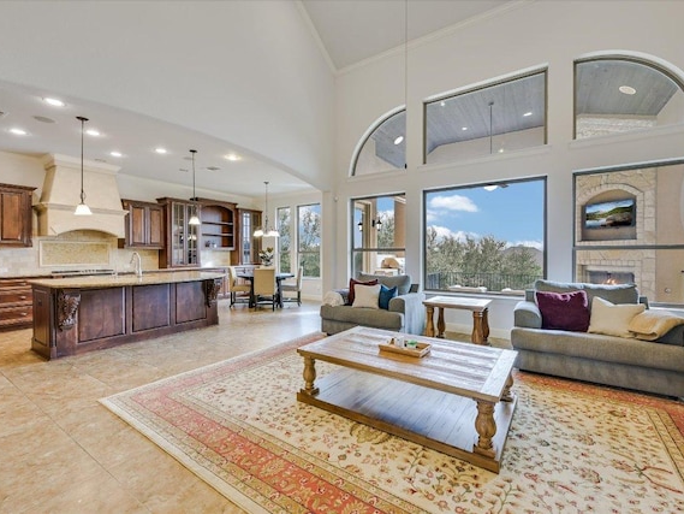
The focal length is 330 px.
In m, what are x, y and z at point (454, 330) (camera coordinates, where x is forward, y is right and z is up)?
(5.34, 1.79, -1.17)

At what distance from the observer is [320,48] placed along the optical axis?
6215mm

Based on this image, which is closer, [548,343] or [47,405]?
[47,405]

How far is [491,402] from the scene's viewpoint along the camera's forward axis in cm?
193

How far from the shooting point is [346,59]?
6.33m

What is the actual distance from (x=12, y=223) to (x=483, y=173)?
781 cm

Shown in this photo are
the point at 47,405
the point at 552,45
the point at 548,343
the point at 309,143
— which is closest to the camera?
the point at 47,405

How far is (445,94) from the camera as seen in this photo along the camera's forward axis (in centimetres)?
550

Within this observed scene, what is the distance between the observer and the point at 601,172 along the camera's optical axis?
4.45 m

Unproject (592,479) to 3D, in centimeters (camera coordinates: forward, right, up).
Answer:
(188, 138, -123)

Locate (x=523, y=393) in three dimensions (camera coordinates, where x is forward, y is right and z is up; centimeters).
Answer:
(302, 162, -121)

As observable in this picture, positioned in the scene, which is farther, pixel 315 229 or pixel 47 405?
pixel 315 229

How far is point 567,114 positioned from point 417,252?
2.79 meters

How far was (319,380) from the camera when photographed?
3.15 m

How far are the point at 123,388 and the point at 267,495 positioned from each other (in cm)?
210

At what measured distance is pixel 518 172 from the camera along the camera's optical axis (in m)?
4.89

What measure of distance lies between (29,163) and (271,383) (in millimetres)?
6445

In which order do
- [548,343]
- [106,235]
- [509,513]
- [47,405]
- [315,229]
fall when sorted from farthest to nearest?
[315,229], [106,235], [548,343], [47,405], [509,513]

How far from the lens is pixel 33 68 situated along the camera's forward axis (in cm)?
270

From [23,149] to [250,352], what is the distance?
17.7 ft

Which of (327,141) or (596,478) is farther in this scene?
(327,141)

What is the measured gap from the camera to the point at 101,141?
507 cm

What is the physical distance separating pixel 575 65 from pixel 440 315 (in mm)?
3830
